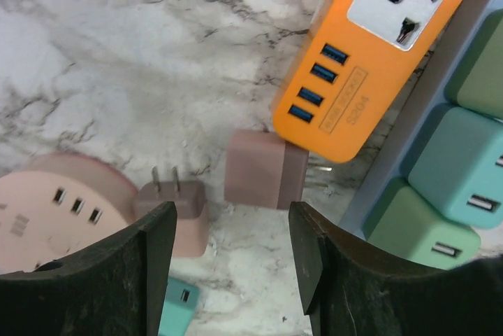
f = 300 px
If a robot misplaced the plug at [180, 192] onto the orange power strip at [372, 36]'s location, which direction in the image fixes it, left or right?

left

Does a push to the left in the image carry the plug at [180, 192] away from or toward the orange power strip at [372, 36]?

away from

